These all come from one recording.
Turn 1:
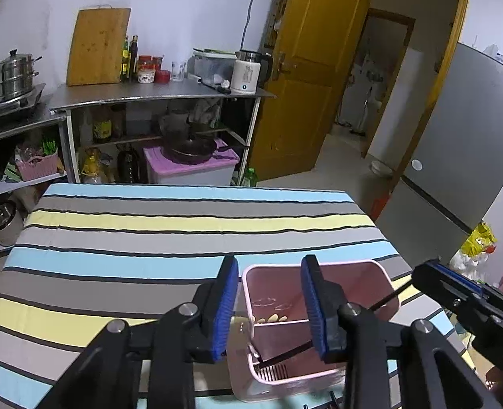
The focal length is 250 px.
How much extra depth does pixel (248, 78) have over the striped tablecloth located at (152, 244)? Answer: 808 millimetres
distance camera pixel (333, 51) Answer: 1482 millimetres
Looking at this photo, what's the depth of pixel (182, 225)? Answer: 415 millimetres
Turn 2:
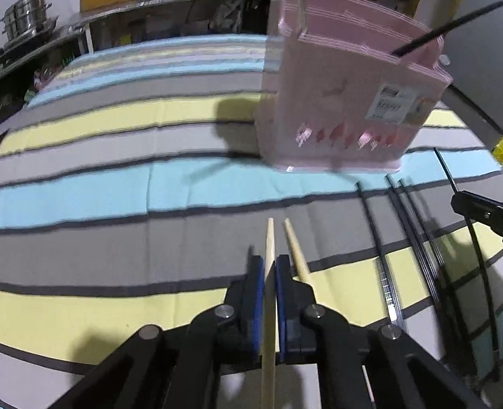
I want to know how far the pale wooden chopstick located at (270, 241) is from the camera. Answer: 131 millimetres
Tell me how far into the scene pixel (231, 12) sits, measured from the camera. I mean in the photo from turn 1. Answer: 1235 millimetres
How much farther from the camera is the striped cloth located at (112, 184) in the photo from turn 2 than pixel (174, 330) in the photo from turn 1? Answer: 104 millimetres
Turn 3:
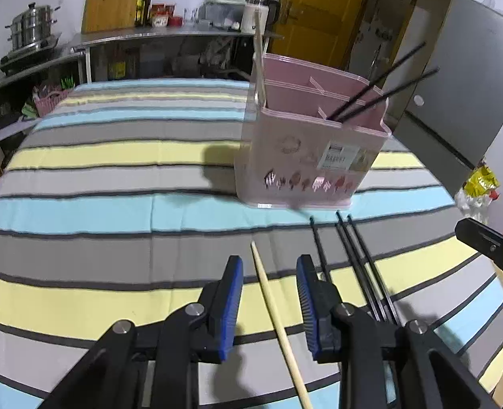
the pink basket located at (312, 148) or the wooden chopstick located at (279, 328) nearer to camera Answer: the wooden chopstick
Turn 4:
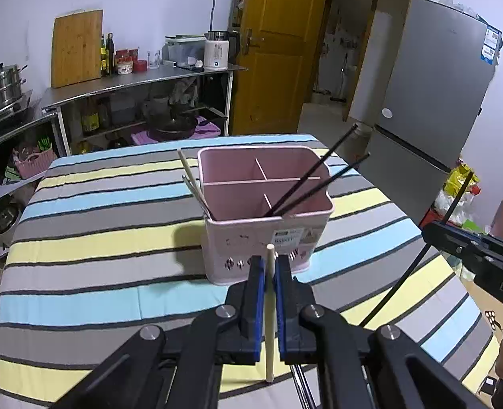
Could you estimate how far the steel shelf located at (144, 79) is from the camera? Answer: 1047 millimetres
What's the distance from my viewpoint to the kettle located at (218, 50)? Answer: 1174 millimetres
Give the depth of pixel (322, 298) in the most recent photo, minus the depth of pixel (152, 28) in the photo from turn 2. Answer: -758 millimetres
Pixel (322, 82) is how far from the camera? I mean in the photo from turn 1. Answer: 1632 millimetres
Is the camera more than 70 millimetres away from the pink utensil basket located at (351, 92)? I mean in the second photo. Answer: yes
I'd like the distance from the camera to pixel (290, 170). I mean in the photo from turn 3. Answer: 242 millimetres
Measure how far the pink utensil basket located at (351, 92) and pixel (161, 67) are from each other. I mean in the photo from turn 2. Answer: 274 millimetres
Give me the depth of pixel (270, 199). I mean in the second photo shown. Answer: 179 millimetres
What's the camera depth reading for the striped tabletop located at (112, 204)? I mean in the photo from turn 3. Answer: 228 millimetres
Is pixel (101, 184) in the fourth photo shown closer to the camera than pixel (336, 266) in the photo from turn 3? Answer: no
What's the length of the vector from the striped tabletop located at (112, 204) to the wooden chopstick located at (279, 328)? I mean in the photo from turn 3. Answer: 200 millimetres
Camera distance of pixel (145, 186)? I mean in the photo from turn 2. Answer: 175 millimetres
